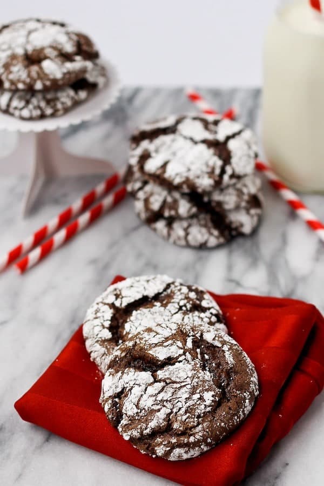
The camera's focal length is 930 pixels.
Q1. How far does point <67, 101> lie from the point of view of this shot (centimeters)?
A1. Around 56.1 cm

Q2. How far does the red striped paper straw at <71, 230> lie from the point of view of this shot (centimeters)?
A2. Around 58.6 cm

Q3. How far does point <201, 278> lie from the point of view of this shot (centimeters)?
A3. Around 55.9 cm

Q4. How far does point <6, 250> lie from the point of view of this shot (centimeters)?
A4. Around 58.0 cm

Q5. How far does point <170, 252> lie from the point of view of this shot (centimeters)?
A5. Around 57.8 cm

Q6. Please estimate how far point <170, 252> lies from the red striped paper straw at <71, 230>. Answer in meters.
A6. Around 0.065 m

